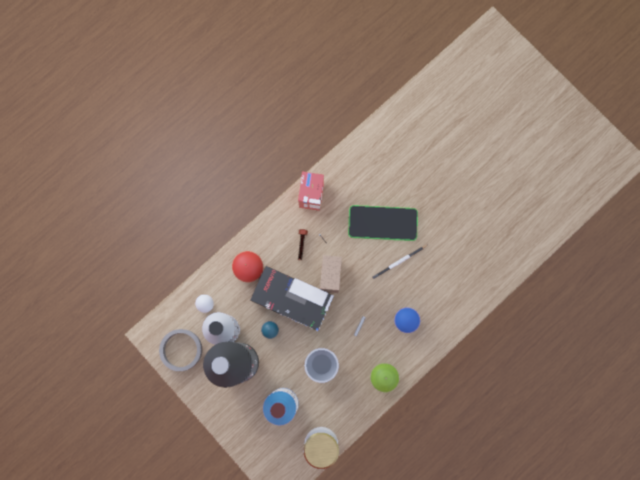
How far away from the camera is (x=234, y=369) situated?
53.55 inches

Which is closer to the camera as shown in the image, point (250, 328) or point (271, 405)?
point (271, 405)

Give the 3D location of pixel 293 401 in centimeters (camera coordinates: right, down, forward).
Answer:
(-5.4, 33.1, 148.5)

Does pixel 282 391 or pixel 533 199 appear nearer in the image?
pixel 282 391

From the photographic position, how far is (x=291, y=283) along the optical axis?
1.59 m

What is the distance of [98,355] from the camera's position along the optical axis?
2336mm

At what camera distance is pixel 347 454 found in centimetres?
228.4

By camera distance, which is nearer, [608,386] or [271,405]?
[271,405]

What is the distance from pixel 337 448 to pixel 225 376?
30.9 centimetres

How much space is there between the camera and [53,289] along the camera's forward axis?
7.770 ft

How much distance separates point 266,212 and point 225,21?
3.585 feet

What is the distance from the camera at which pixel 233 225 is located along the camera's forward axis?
2396mm

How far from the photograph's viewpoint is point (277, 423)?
1.48 m

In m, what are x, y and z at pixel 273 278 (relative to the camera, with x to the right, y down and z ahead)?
(-0.102, 0.085, 1.596)

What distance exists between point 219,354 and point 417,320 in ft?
1.53

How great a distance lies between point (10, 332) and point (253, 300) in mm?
1157

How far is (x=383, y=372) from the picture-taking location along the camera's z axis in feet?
5.15
